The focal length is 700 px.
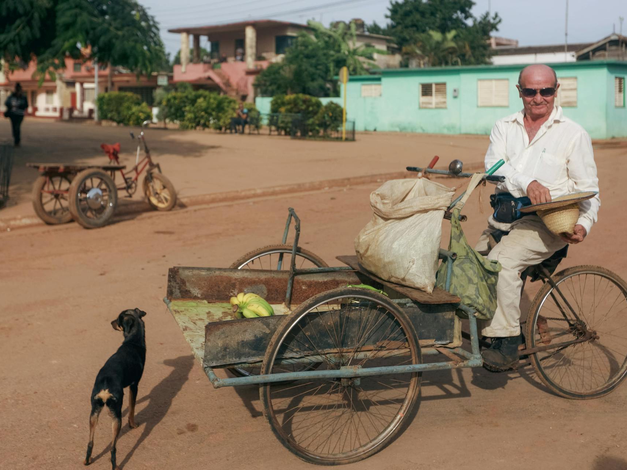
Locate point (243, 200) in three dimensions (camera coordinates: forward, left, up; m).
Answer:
(12.61, 1.26, 0.63)

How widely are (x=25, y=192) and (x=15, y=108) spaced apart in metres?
8.55

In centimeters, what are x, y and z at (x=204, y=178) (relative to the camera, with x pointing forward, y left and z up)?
(1464, 229, 119)

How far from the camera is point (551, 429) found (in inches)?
156

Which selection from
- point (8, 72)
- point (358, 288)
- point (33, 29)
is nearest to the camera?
point (358, 288)

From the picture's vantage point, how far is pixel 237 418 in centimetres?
412

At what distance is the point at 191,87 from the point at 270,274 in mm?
39504

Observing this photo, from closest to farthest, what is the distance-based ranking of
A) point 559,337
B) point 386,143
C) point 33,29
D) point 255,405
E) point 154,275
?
point 255,405 → point 559,337 → point 154,275 → point 33,29 → point 386,143

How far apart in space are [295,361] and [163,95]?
4272 cm

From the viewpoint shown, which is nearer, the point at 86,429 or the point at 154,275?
the point at 86,429

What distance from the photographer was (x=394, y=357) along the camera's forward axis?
4.79 meters

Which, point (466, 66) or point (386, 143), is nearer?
point (386, 143)

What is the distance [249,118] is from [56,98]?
34.0 meters

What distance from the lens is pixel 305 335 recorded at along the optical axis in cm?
351

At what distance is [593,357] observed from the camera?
199 inches

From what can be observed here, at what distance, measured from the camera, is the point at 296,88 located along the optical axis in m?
40.7

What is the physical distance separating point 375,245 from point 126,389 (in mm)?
1931

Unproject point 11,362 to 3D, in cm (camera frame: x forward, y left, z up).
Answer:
(489, 211, -90)

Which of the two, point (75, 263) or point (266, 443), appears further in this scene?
point (75, 263)

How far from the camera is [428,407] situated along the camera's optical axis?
4302 millimetres

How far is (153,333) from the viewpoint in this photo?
216 inches

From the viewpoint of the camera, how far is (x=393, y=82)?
1422 inches

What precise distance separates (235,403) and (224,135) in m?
25.6
